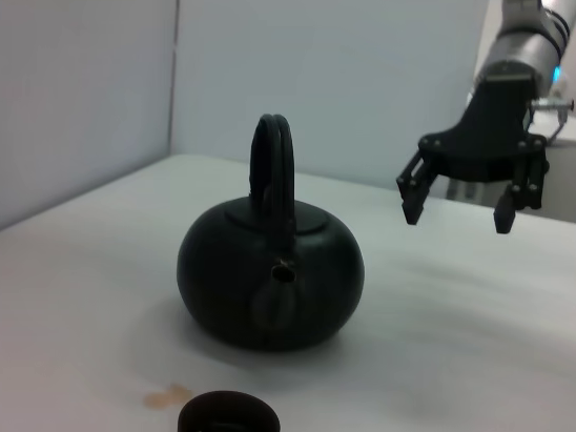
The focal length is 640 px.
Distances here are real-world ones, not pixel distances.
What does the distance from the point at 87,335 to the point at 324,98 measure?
20.42 inches

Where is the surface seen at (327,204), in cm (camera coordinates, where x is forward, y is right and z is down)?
(77.7, 4.8, -1.4)

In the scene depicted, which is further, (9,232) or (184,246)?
(9,232)

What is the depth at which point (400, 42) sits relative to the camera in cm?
81.4

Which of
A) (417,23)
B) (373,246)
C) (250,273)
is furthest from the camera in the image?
(417,23)

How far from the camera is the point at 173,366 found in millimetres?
415

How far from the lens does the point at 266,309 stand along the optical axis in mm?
410

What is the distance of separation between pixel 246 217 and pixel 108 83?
37.2 cm

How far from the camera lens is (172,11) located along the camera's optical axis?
84.3cm

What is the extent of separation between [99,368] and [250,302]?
10.4 centimetres

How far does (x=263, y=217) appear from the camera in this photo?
0.433 metres

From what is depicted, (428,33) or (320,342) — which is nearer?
(320,342)

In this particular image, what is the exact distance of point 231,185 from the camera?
80.8 cm

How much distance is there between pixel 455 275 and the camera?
2.000ft

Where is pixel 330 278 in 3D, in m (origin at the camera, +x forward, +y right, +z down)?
(0.421, 0.028, 0.041)

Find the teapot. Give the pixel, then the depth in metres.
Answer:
(272, 274), 0.407 metres

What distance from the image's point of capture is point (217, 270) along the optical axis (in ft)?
1.364

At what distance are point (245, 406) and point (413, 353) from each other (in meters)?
0.168
